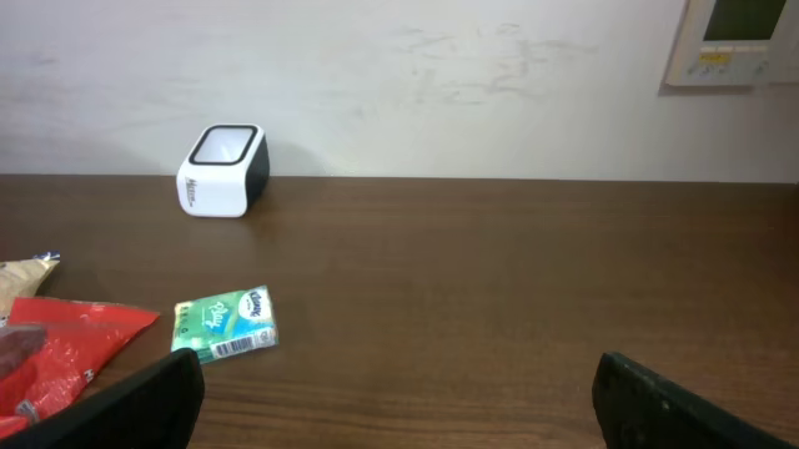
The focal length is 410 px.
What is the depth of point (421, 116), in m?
0.591
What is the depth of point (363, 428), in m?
0.264
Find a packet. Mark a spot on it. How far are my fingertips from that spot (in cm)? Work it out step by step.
Where the fingertips would meet: at (395, 371), depth ≈ 9.5 cm
Packet: at (226, 328), depth ≈ 31.1 cm
Ahead = object depth - fingertip depth = 31.1 - 9.5 = 21.6 cm
Right of the fingertips ≈ -13.0 cm
Down from the fingertips ≈ 4.7 cm
Total distance = √(ahead² + right² + down²) = √(21.6² + (-13.0)² + 4.7²) = 25.6 cm
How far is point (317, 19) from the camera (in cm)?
53.4
